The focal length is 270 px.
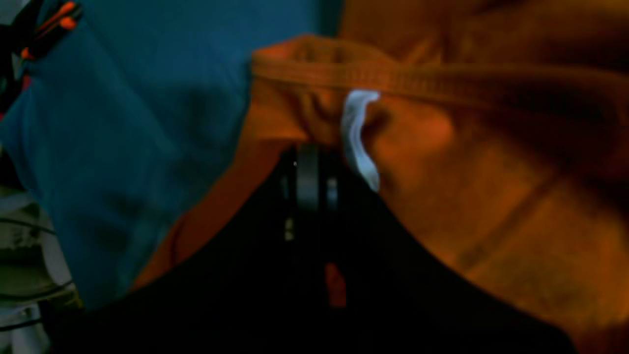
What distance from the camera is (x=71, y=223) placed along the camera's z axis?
233 millimetres

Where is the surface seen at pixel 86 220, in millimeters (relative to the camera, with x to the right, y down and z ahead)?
(-194, 36, 226)

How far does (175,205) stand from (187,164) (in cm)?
3.0

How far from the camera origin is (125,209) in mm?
206

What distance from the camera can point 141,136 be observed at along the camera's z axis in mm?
202

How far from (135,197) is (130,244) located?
0.116 ft

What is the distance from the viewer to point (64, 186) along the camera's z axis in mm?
243

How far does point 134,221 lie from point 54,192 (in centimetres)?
11.9

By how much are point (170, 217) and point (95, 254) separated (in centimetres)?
9.3

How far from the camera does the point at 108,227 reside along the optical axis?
21.4 centimetres

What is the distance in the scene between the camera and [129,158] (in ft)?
0.68

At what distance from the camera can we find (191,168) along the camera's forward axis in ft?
0.60

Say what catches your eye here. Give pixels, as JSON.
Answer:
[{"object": "tag", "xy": [353, 133]}]

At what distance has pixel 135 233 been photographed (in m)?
0.20

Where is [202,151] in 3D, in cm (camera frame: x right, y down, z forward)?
(-7.5, -1.8, 18.0)
